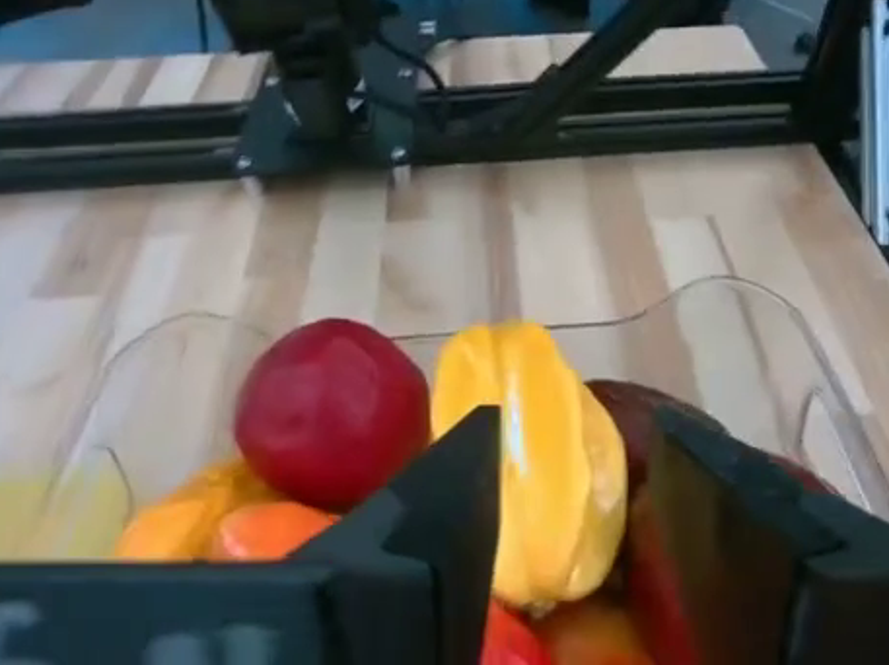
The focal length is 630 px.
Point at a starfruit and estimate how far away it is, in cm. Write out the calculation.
Location: (530, 452)
Edges: (483, 325), (587, 593)
Span in the image = √((587 − 483)² + (593 − 325)²) = 287 px
True span ≈ 9.1 cm
Distance from the camera = focal length × true span ÷ span in the image = 630 × 9.1 ÷ 287 = 20.0 cm
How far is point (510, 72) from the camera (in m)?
0.523
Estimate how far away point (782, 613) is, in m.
0.063
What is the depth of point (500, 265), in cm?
39.1
